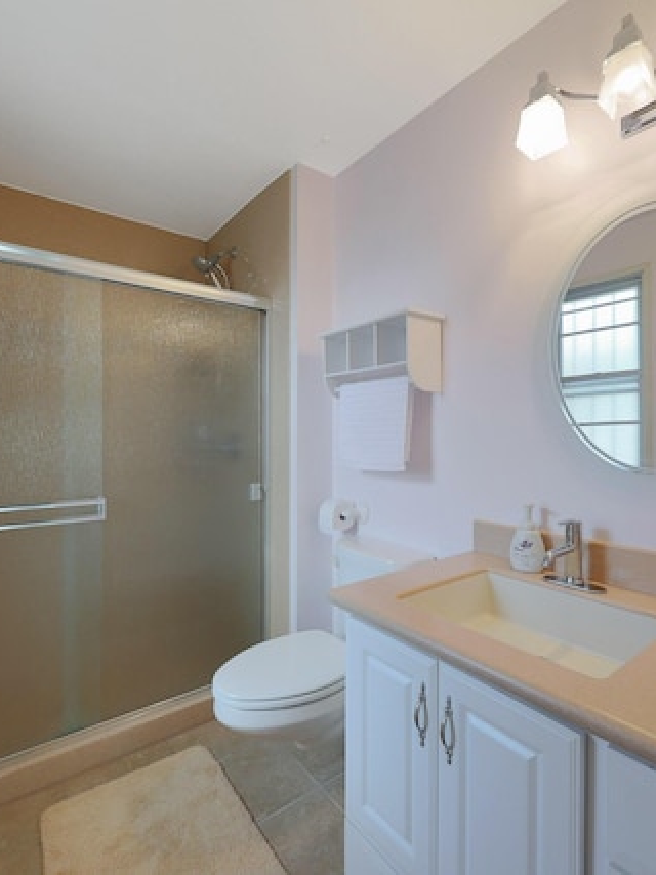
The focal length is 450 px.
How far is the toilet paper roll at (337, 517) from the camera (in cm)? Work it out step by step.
Edge pixels: (317, 517), (362, 517)
True size ≈ 18.4 cm
Size in the image = 362 − 317 = 45 px
Depth = focal length × true size / size in the image = 450 × 18.4 / 45 = 184.0 cm
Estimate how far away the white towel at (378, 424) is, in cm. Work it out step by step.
Edge pixels: (374, 379), (374, 472)
True size ≈ 34.6 cm
Size in the image = 472 − 379 = 93 px
Depth = focal length × true size / size in the image = 450 × 34.6 / 93 = 167.4 cm
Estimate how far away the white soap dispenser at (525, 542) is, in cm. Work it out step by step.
Edge pixels: (528, 504), (527, 573)
True size ≈ 18.8 cm
Size in the image = √((528 − 527)² + (573 − 504)²) = 69 px
Depth = focal length × true size / size in the image = 450 × 18.8 / 69 = 122.6 cm
